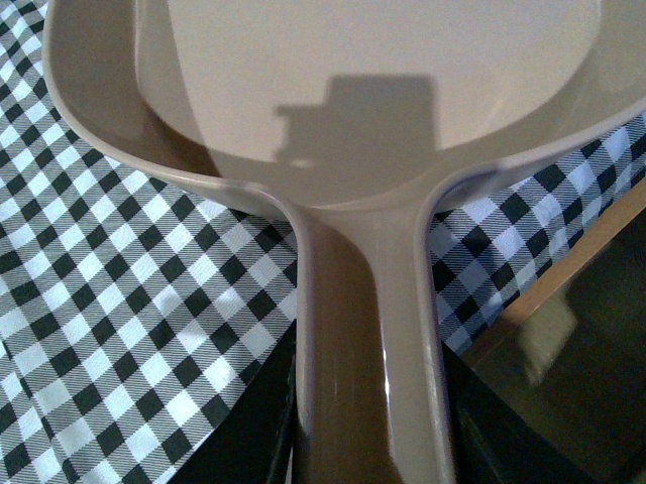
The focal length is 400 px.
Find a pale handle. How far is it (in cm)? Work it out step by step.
Position in the image: (373, 418)
Edge pixels: (296, 351), (439, 346)
Apparent size = √((439 − 296)² + (351 − 346)²) = 143 px
Actual size ≈ 2.7 cm
Depth = focal length × actual size ÷ apparent size = 400 × 2.7 ÷ 143 = 7.6 cm
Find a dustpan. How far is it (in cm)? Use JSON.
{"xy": [348, 120], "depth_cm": 16.8}
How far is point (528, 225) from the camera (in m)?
0.170
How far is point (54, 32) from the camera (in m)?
0.146
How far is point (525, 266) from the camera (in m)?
0.174
